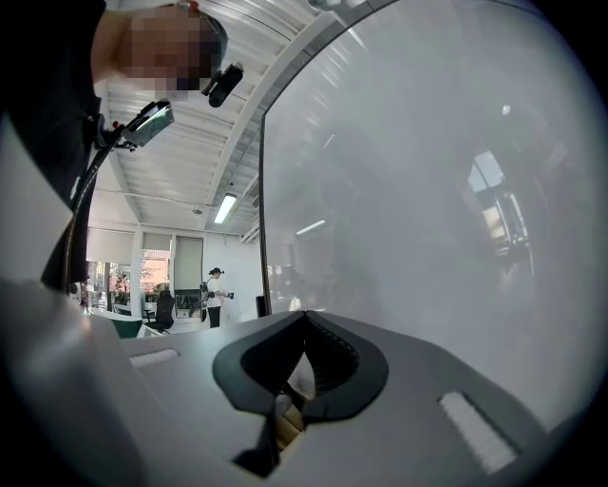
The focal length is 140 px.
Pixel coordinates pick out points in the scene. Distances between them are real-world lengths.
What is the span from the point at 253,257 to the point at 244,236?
761 mm

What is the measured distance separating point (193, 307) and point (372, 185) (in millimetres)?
4793

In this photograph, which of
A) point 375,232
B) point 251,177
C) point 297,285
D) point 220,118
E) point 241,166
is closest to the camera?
point 375,232

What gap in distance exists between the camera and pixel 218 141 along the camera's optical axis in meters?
1.499

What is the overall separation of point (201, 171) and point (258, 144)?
1086 millimetres

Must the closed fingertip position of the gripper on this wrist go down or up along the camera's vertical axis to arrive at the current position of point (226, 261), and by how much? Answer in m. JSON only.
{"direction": "down", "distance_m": 0.584}

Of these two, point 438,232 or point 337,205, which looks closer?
point 438,232

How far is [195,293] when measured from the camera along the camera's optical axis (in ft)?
10.815

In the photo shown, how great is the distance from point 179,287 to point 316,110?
4.794 meters

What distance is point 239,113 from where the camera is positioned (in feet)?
3.724

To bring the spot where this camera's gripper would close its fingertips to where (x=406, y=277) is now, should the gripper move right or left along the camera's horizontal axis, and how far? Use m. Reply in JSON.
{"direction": "right", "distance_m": 0.089}

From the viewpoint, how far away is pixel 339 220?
0.157 m

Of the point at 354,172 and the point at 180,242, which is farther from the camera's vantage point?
the point at 180,242

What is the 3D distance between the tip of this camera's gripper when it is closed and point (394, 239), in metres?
0.099

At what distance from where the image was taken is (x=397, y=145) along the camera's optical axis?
11.0 cm

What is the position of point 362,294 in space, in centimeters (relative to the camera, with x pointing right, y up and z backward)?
(5.5, -5.3, -12.9)

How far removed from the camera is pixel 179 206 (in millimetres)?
2455

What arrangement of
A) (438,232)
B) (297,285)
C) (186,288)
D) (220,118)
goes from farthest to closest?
(186,288)
(220,118)
(297,285)
(438,232)

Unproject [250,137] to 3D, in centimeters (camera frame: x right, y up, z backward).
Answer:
(-71.3, 132.0, -155.4)

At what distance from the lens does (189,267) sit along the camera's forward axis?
3.387 metres

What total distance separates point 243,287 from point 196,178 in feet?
10.472

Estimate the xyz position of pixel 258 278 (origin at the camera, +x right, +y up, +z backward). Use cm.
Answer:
(-147.3, -121.5, -432.0)

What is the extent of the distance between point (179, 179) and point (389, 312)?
3053mm

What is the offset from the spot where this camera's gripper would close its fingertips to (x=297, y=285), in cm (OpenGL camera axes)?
(-0.4, -1.3, -9.2)

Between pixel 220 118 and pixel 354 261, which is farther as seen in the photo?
pixel 220 118

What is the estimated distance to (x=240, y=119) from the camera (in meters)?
1.144

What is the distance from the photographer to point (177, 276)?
312.1 cm
